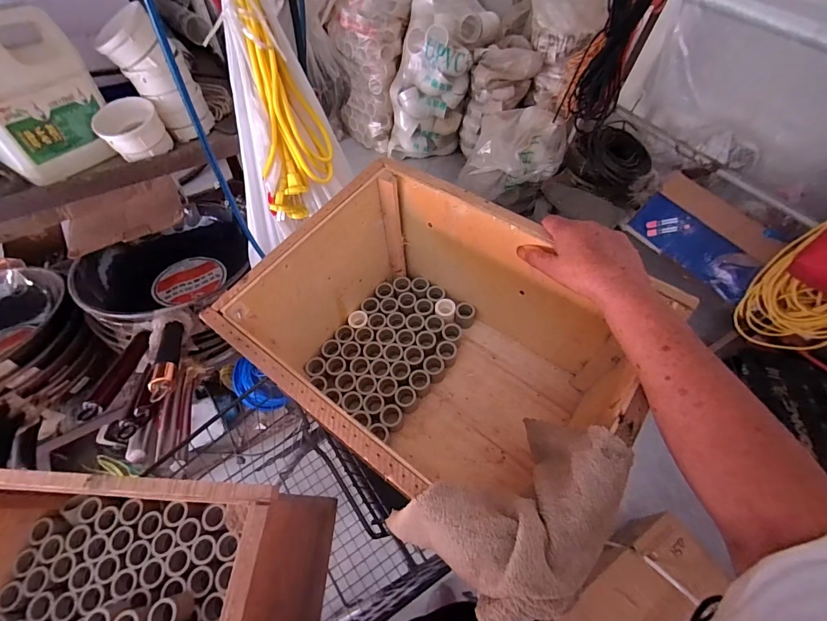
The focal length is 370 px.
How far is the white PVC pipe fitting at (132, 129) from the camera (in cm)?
52.8
